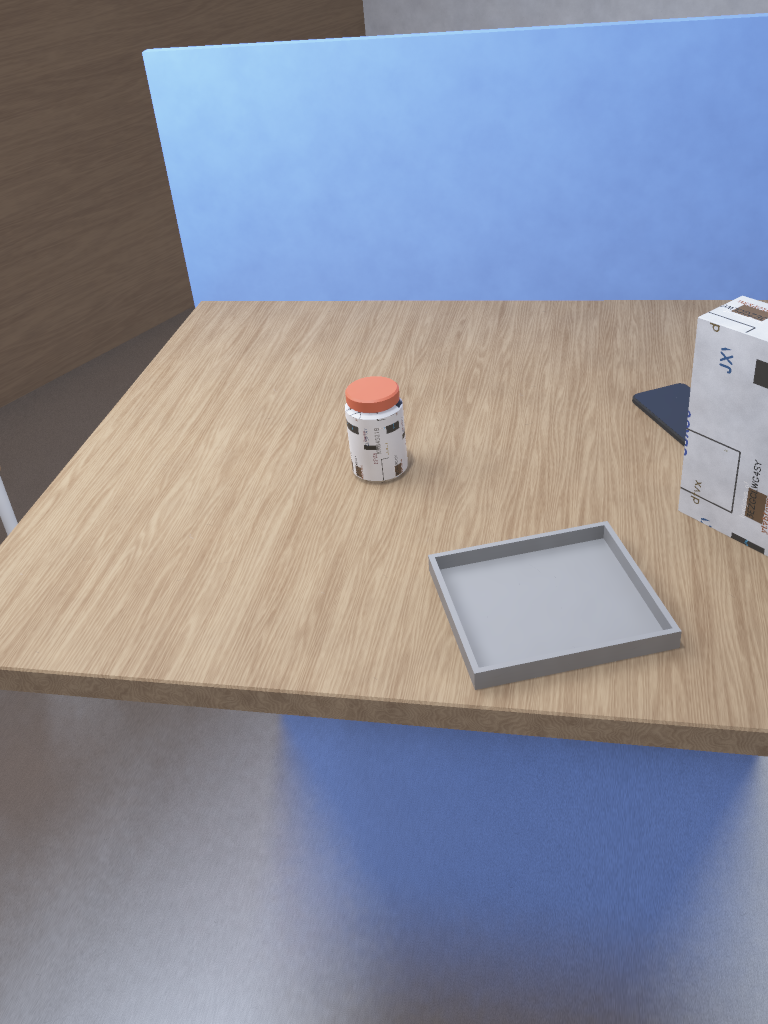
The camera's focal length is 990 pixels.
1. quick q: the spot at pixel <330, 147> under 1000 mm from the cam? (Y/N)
N
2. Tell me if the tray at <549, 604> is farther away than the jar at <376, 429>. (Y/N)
N
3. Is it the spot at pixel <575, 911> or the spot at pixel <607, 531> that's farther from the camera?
The spot at pixel <575, 911>
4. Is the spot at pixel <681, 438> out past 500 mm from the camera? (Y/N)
Y
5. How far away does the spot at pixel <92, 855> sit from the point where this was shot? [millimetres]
About 1790 mm
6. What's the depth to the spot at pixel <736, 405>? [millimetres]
About 871 mm
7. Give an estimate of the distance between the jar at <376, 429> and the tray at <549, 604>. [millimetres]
About 270 mm
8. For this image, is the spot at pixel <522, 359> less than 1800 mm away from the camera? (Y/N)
Y
